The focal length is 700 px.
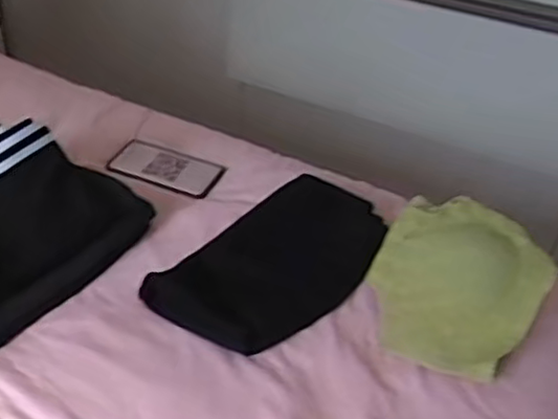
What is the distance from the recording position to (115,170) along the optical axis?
3.348 feet

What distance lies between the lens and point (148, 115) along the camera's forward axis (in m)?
1.11

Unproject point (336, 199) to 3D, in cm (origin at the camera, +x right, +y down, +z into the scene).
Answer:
(7.4, -1.3, 91.2)

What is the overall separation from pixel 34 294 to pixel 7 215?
0.316 feet

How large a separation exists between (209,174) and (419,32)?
0.68 m

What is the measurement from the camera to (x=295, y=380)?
730 millimetres

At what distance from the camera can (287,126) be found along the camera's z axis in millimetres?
1616

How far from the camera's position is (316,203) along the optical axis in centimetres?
90.9

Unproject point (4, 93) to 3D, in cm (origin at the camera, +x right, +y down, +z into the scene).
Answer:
(-43.5, -18.4, 110.6)

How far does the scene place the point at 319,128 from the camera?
155.4cm

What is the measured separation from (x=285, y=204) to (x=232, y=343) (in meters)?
0.22

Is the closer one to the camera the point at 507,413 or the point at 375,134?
the point at 507,413

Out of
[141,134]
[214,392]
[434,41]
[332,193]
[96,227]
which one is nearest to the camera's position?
[214,392]

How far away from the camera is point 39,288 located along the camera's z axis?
0.79 metres

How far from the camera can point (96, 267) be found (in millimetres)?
831

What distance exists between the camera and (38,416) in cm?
68.6

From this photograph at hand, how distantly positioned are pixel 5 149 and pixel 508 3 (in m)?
1.01

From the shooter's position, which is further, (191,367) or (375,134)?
(375,134)

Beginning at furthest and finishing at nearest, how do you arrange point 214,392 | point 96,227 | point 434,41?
1. point 434,41
2. point 96,227
3. point 214,392

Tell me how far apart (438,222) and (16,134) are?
50.8cm

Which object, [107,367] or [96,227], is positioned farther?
[96,227]

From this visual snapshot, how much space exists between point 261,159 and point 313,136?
22.39 inches

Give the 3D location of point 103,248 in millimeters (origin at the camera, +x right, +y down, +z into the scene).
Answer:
(-210, 47, 837)
